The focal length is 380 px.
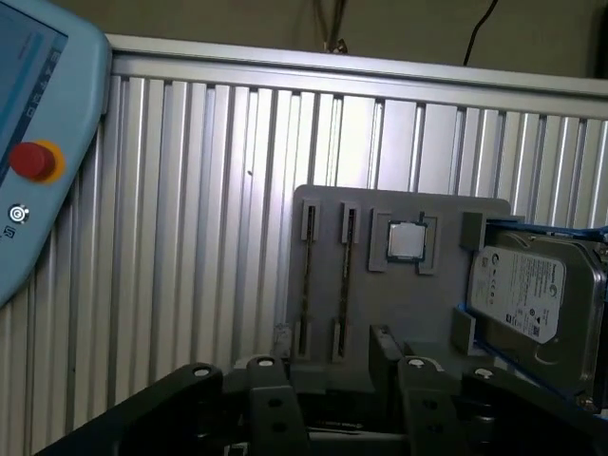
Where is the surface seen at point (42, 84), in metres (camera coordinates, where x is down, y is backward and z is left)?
(-0.126, -0.315, 0.223)

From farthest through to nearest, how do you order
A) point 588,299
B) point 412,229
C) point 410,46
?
point 410,46
point 412,229
point 588,299

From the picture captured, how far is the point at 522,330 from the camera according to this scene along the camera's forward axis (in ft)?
0.90

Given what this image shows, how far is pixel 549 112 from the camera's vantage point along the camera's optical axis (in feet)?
1.17

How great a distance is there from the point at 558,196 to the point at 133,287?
42.2cm

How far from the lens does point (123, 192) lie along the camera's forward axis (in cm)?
35.2

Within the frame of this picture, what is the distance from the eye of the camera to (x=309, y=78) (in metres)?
0.35

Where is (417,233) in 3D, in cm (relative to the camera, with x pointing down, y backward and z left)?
(0.1, -34.3, -10.3)

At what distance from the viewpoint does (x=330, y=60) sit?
0.35m

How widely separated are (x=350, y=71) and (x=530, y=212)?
0.22 m

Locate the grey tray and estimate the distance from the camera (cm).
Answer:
(417,314), 36.0 cm

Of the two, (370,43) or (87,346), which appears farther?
(370,43)

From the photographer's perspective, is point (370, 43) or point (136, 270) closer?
point (136, 270)

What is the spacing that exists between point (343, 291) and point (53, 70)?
0.32m

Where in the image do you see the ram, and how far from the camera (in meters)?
(309, 275), 0.354 meters

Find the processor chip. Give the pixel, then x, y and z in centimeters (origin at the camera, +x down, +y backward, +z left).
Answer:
(408, 239), at (0.7, -34.3, -9.4)

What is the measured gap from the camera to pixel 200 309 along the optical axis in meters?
0.36

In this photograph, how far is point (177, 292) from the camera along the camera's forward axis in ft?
1.19

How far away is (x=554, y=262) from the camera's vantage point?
0.25m

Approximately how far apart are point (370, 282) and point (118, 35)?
1.070ft
